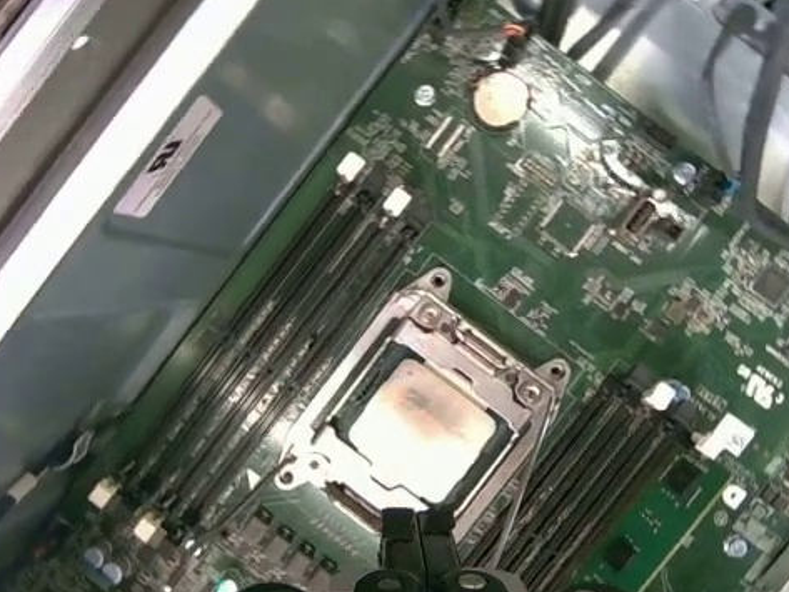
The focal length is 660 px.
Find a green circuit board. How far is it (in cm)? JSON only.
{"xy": [593, 244], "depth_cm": 24.7}
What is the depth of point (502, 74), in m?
0.242
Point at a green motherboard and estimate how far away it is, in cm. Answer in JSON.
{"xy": [731, 426], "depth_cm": 24.4}
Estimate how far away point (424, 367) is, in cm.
24.0
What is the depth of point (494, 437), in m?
0.244
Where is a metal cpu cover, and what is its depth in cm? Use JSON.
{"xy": [426, 419], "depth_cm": 24.0}
